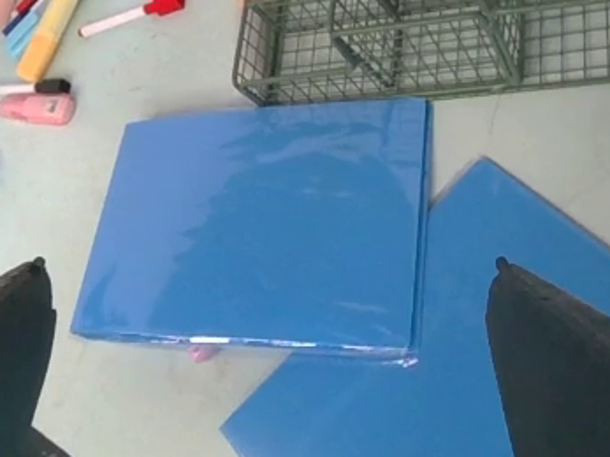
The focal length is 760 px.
Prompt: In this picture, how far from the camera is pixel (x=568, y=257) (millimeters)?
Response: about 413 mm

Prompt: For this image, determine the depth of pixel (x=255, y=319). Measure in millimeters.
Response: about 453 mm

Prompt: What's the camera depth reading for pixel (x=313, y=130) (millimeters)?
Response: about 493 mm

Prompt: I'd like the distance from the camera to pixel (x=348, y=155). Measure in millimeters.
Response: about 477 mm

Prompt: Depth to pixel (x=389, y=303), please. Measure in millimeters.
Response: about 433 mm

